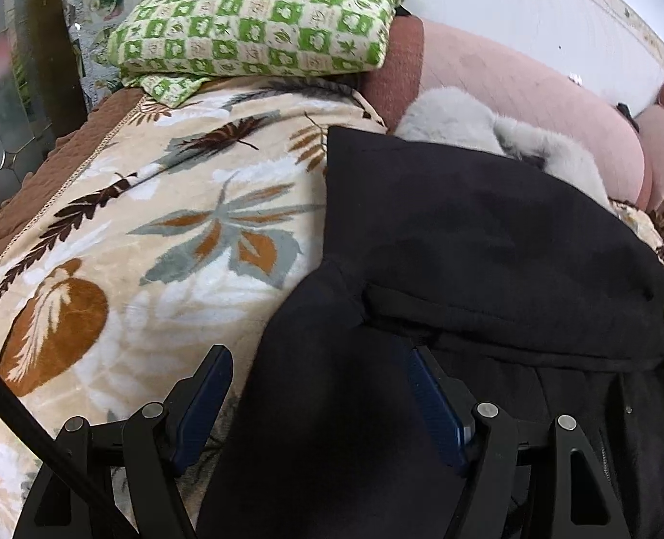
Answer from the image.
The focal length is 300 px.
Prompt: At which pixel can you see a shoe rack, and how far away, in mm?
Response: No shoe rack visible

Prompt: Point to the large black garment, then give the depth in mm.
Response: (492, 249), 159 millimeters

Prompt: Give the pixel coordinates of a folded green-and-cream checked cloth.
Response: (256, 23)

